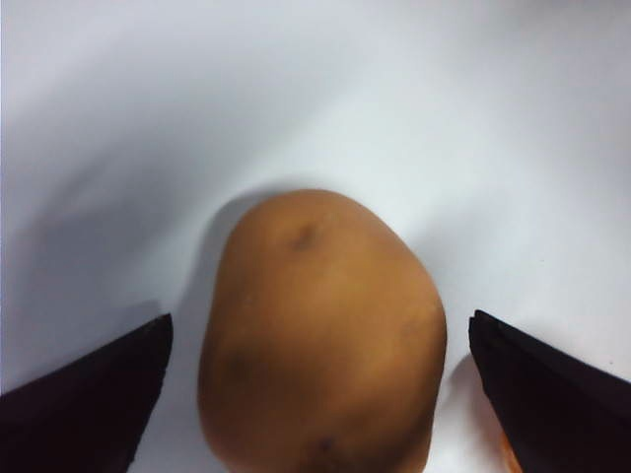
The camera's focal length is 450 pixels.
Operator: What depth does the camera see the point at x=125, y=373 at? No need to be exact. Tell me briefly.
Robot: Looks like 4 inches.
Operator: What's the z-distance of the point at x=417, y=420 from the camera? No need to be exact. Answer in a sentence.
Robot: It's about 4 inches away.
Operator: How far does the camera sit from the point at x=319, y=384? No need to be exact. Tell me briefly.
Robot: 4 inches, roughly.
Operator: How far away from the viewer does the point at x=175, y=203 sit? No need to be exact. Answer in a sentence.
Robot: I'd say 7 inches.
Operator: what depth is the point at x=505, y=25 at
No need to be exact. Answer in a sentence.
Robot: The depth is 7 inches.
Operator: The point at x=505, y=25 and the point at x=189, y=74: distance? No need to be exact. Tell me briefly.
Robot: About 5 inches, straight-line.
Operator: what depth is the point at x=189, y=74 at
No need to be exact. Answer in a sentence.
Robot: The point at x=189, y=74 sits about 7 inches away.
